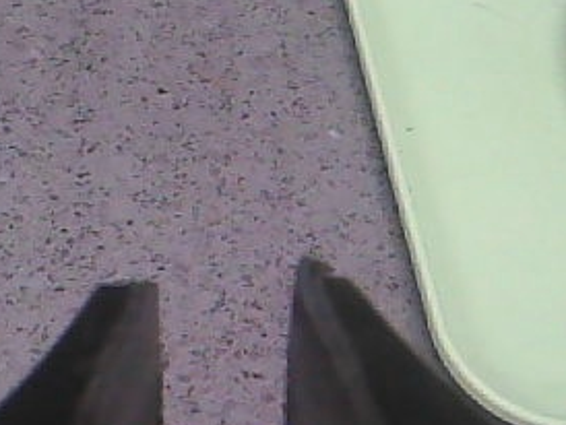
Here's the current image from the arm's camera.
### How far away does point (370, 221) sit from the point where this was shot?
342 mm

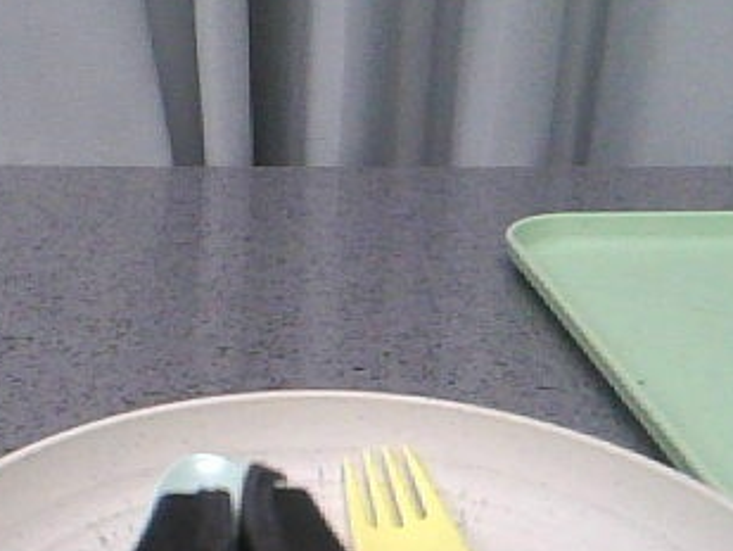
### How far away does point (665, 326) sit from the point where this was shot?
437 mm

